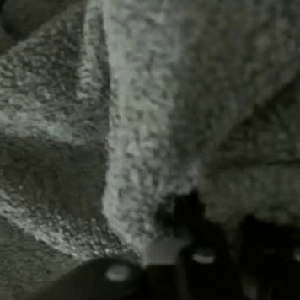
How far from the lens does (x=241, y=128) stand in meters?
0.145

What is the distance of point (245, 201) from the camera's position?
5.75 inches

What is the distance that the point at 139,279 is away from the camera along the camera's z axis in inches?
4.86

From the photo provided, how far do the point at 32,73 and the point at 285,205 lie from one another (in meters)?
0.100

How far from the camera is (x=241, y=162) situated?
0.146m

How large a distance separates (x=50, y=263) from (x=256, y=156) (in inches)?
5.77

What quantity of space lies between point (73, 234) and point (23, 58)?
7.1cm

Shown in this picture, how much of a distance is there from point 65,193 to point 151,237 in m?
0.083

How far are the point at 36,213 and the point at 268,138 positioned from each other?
0.121m

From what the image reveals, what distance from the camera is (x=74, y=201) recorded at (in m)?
0.233

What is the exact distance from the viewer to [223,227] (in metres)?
0.144

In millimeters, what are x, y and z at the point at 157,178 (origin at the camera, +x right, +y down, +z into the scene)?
(2, 7, 148)

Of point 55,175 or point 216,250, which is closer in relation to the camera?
point 216,250

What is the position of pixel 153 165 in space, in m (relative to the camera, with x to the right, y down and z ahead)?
(0.001, 0.004, 0.146)

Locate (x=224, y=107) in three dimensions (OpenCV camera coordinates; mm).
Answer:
(16, -9, 140)

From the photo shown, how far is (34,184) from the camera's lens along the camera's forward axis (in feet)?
0.774

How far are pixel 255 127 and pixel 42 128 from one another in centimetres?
9.5

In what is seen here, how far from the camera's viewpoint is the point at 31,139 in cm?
22.5

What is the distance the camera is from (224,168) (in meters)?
0.147
